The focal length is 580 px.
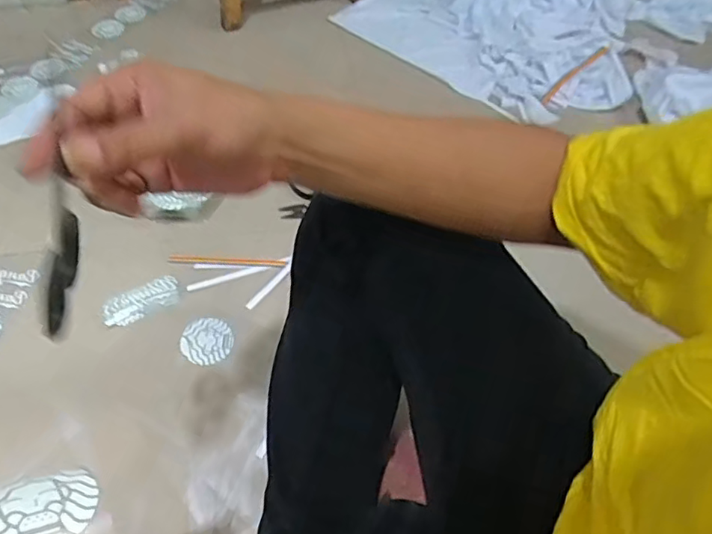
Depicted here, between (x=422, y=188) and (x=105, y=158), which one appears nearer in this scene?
(x=105, y=158)

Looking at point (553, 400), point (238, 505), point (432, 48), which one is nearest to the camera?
point (553, 400)

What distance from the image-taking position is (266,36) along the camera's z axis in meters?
1.199

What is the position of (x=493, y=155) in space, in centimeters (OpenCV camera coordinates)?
(9.8, -8.2, 44.0)

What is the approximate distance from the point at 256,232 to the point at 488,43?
623mm

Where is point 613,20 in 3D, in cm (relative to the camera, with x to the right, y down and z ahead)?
(51.2, -49.9, 124.4)

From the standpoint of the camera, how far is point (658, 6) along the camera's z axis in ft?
4.189

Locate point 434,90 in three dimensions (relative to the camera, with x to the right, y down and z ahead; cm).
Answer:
(14.6, -34.1, 114.7)

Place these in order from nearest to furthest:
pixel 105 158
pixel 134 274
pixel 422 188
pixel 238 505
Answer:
pixel 105 158 → pixel 422 188 → pixel 238 505 → pixel 134 274

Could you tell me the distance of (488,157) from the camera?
43.7 centimetres

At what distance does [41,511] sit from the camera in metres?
0.282

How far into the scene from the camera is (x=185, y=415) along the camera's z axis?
0.664 meters

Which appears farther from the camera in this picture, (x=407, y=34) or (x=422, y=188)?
(x=407, y=34)

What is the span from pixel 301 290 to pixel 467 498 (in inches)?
8.73

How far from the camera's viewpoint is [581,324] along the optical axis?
78.7 centimetres

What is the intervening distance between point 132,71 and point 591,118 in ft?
3.066

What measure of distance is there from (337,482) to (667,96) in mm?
861

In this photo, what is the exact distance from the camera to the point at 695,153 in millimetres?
337

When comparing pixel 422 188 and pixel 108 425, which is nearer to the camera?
pixel 422 188

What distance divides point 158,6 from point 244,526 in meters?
1.028

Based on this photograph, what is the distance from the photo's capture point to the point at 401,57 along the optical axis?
3.715 feet

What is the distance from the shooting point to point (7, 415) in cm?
62.8

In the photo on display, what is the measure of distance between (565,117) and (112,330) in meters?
0.840
